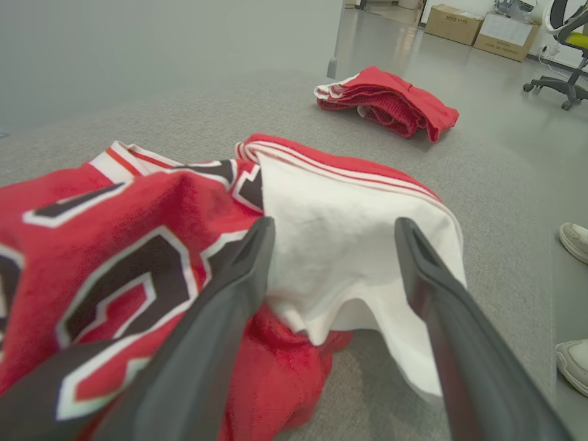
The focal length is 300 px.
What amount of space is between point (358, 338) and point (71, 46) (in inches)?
26.29

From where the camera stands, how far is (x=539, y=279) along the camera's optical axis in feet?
0.746

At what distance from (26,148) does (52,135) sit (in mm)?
24

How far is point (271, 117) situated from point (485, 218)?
240mm

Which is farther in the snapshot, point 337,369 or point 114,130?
point 114,130

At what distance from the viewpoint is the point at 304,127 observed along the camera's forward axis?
0.324m

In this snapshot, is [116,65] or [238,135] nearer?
[238,135]

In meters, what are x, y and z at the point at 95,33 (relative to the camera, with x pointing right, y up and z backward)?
(-0.357, 0.338, -0.554)

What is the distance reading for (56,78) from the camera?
1.784 ft

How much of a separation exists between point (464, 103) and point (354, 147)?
1.727 metres

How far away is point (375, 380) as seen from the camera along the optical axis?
0.164m

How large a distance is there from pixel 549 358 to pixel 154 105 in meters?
0.398

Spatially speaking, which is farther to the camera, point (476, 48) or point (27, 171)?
point (476, 48)

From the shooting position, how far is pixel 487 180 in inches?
12.32

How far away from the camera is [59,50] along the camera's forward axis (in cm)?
52.3

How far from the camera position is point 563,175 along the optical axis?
1.100 m

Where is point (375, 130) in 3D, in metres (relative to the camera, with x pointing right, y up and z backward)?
(0.097, 0.107, -0.347)

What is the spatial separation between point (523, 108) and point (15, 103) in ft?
7.449

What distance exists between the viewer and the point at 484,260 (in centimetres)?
22.4

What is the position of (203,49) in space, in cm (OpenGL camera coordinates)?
(-21.2, 40.2, -71.8)

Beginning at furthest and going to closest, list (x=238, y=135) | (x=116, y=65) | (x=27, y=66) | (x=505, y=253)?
(x=116, y=65) → (x=27, y=66) → (x=238, y=135) → (x=505, y=253)

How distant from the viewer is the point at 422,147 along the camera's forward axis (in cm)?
33.7

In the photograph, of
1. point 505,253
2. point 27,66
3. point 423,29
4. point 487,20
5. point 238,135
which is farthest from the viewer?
point 423,29
